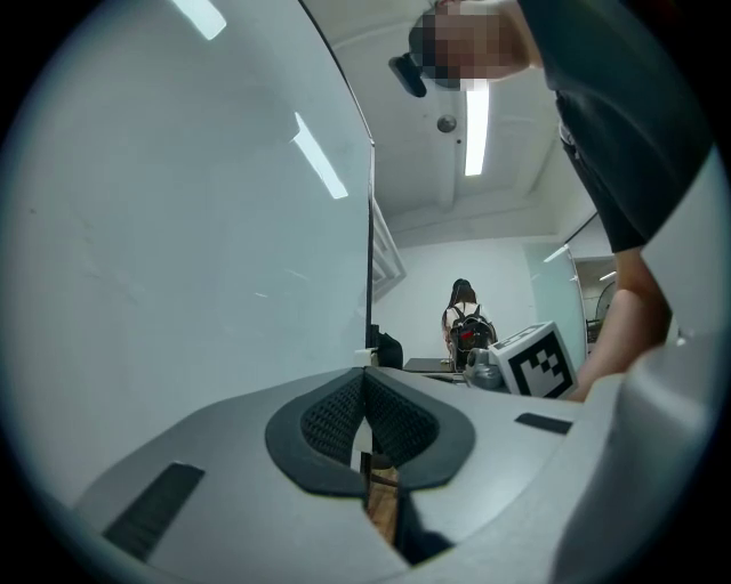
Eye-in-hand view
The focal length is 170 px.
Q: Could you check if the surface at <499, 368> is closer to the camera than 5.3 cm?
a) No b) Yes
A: a
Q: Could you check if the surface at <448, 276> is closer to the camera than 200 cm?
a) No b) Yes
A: a
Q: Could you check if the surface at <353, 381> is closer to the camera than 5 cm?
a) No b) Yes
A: a
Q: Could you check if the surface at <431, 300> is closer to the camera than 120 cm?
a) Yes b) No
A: b
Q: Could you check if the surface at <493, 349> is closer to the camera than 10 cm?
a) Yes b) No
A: b
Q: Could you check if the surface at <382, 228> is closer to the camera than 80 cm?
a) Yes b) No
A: b
